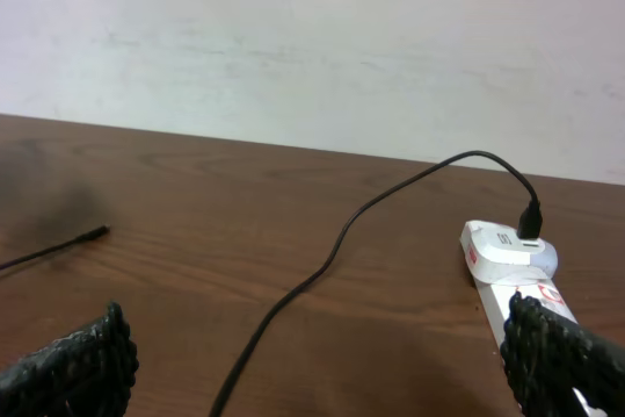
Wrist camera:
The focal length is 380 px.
**does the tool need to go right to center on the white adapter at (508, 260)**
Yes

